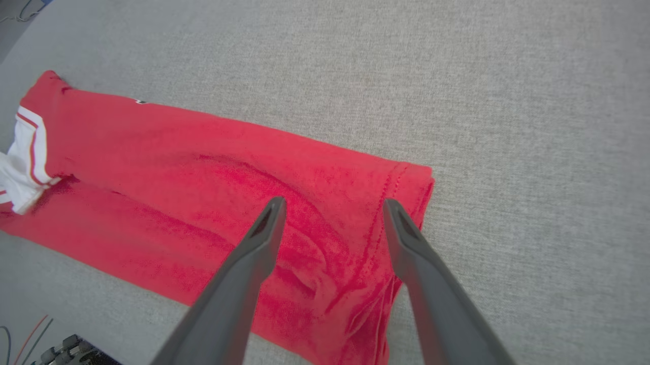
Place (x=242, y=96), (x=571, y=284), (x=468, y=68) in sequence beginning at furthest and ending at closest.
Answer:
(x=242, y=96)
(x=468, y=68)
(x=571, y=284)

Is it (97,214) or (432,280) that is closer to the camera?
(432,280)

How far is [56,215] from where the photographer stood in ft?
0.724

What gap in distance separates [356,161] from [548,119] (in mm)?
114

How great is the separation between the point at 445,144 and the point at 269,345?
16.1 cm

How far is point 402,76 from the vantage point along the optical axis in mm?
167

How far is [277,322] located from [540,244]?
149 millimetres

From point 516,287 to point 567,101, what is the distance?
11.1 cm

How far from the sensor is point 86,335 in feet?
0.647

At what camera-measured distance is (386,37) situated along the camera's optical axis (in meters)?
0.180

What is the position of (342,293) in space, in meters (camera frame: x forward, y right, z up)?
(0.134, 0.010, -0.060)

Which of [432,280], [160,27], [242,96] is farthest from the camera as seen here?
[160,27]

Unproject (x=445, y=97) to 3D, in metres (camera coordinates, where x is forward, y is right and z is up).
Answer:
(0.156, 0.077, 0.054)

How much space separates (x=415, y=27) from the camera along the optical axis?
0.581 ft

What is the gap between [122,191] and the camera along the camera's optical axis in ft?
0.620

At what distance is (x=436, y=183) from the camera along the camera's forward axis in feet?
0.470

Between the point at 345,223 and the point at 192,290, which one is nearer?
the point at 345,223

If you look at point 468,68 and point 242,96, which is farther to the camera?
point 242,96

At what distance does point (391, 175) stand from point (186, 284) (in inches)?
6.12

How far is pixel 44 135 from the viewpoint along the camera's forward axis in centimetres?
22.7

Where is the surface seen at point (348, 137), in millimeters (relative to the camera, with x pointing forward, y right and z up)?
(163, 16, 30)

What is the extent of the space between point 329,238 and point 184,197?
106 mm

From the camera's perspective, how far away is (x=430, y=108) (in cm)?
15.6
